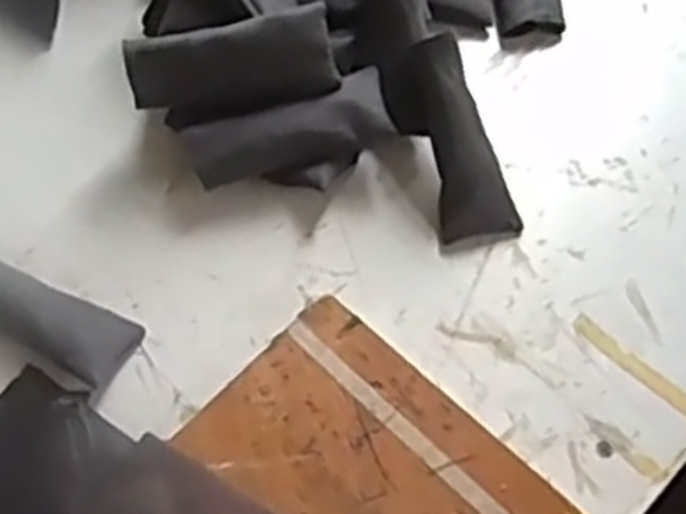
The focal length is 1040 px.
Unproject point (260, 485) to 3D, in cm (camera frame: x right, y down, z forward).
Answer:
(-3.8, 10.6, 47.8)

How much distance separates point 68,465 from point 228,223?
0.158 m

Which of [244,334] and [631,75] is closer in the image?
[244,334]

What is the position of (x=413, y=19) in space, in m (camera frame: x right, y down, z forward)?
(0.037, -0.125, 0.550)

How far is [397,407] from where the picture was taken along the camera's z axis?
0.497 m

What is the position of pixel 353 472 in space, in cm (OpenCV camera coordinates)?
(0.5, 10.0, 48.3)

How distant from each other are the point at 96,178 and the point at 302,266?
126 mm

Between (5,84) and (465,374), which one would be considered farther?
(5,84)

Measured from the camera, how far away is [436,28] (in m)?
0.593

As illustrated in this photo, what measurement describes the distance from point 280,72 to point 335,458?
197 millimetres

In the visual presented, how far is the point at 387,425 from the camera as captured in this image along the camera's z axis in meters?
0.494

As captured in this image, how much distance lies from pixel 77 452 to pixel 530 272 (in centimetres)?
24.5

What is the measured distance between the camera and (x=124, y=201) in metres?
0.558

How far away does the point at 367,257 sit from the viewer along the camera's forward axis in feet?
1.789

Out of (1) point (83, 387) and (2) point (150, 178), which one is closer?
(1) point (83, 387)

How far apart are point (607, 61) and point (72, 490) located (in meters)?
0.379

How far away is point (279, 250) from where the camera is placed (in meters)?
0.545

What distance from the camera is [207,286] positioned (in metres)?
0.532

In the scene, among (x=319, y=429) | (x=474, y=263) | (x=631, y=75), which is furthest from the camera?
(x=631, y=75)

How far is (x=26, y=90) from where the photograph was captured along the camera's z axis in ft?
1.929

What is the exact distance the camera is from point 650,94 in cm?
59.7

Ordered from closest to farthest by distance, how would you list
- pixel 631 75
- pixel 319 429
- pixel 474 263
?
pixel 319 429 < pixel 474 263 < pixel 631 75

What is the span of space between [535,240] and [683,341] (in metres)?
0.089
